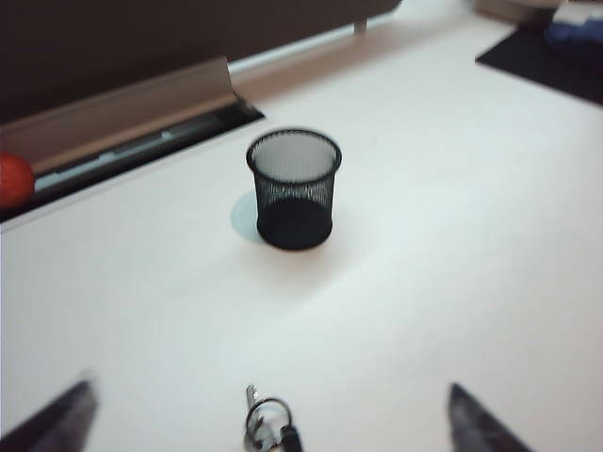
(1) What's the straight-line gap from fingertip to the black basket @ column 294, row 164?
Solution: About 37.7 cm.
